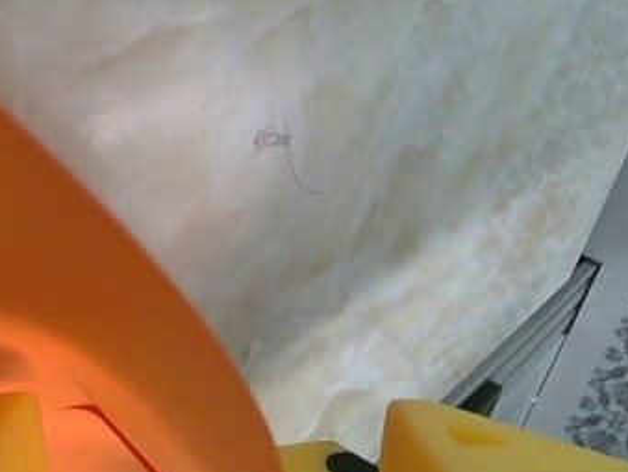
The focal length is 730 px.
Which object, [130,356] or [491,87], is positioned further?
[491,87]

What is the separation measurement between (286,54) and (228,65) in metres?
0.018

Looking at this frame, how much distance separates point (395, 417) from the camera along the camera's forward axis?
93 mm

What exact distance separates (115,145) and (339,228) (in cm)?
10.4

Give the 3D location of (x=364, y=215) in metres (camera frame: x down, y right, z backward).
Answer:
(-0.007, 0.015, -0.230)

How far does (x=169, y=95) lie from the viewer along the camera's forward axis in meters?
0.132

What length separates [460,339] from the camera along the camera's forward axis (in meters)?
0.410

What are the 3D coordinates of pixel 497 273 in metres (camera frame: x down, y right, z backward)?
(0.018, 0.095, -0.404)

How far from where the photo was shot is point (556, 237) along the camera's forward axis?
1.600 feet

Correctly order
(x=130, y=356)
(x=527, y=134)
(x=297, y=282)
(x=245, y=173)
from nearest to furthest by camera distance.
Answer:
1. (x=130, y=356)
2. (x=245, y=173)
3. (x=297, y=282)
4. (x=527, y=134)

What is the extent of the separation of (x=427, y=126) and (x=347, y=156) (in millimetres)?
46

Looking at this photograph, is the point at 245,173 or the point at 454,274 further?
the point at 454,274

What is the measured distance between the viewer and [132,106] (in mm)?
126

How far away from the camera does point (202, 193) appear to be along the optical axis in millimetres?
156

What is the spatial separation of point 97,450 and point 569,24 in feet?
0.828

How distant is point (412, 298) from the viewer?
0.310 metres

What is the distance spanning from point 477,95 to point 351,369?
11.3 cm

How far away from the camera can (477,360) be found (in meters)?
0.470

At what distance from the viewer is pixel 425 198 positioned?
267 millimetres

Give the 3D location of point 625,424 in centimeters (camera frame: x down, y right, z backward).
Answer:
(17.0, 28.1, -72.9)

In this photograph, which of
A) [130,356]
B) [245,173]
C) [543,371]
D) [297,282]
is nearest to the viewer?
[130,356]

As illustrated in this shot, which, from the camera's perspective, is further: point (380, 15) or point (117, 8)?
point (380, 15)

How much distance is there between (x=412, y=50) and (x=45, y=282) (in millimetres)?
127
